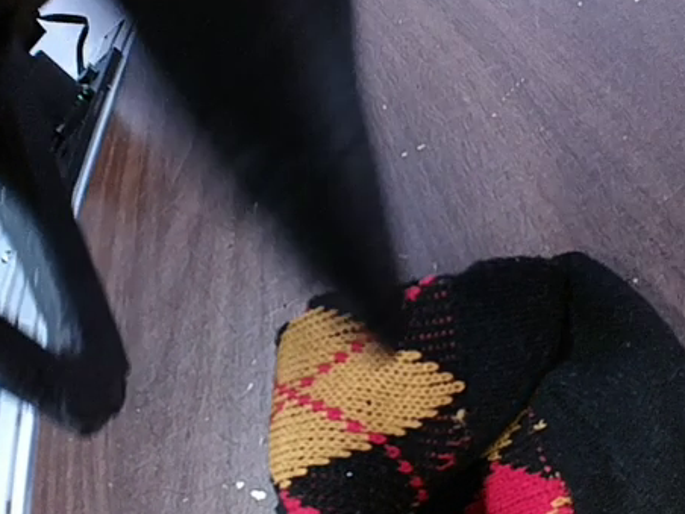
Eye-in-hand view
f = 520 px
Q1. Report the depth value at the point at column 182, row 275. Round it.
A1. 0.18m

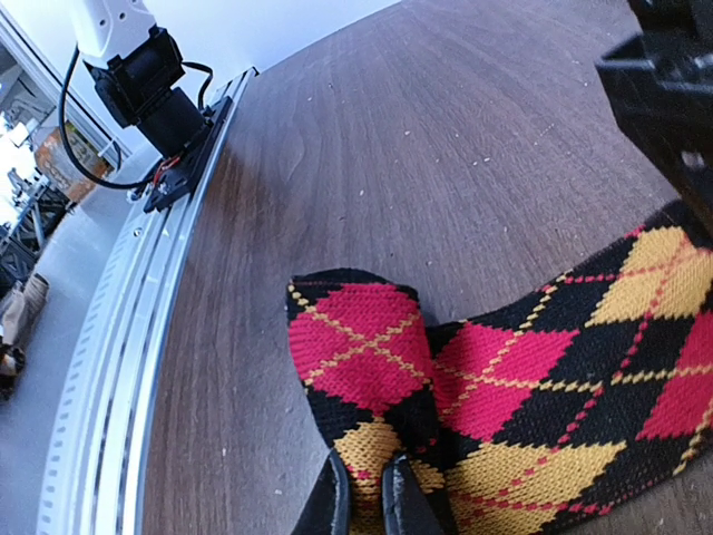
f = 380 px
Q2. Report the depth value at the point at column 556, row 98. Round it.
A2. 0.16m

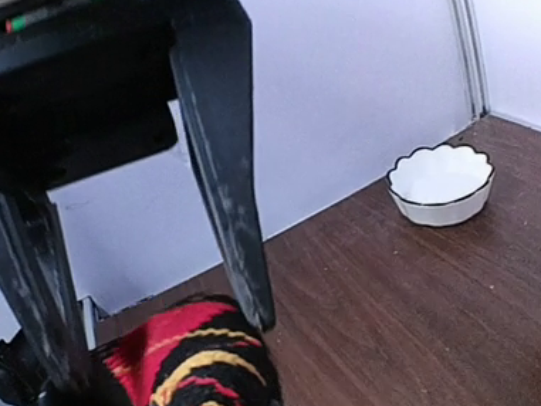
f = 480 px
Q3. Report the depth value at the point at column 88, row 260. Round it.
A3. 0.64m

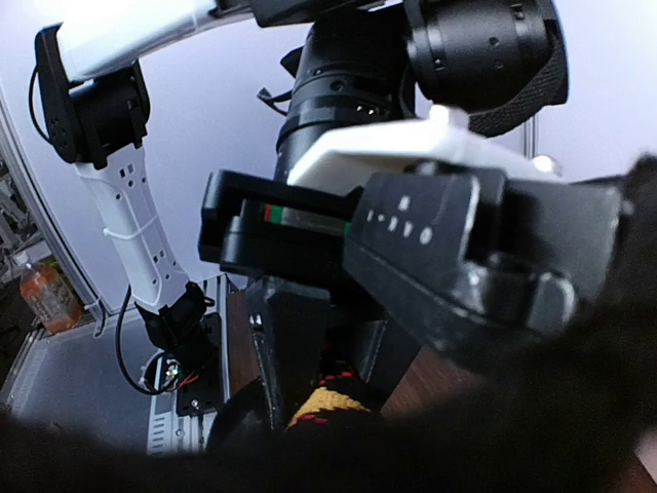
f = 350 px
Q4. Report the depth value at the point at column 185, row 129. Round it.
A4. 0.52m

